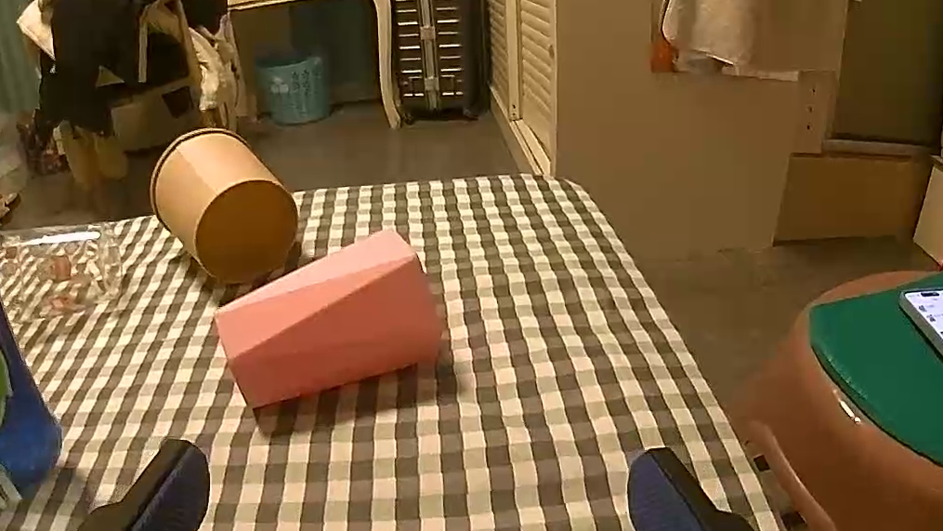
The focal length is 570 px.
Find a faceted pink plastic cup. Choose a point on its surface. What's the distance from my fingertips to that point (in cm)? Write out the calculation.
Where the fingertips would meet: at (426, 448), depth ≈ 12.9 cm
Faceted pink plastic cup: at (333, 318), depth ≈ 24.6 cm
Ahead = object depth − fingertip depth = 24.6 − 12.9 = 11.7 cm
Right of the fingertips ≈ -3.9 cm
Down from the fingertips ≈ -2.4 cm
Straight-line distance = √(ahead² + right² + down²) = √(11.7² + (-3.9)² + (-2.4)²) = 12.6 cm
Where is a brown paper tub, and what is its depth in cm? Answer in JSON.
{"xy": [227, 202], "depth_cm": 32.9}
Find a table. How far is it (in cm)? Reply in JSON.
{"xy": [515, 504], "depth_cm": 20.8}
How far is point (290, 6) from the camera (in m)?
2.29
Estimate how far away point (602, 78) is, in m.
1.06
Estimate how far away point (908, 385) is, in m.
0.28
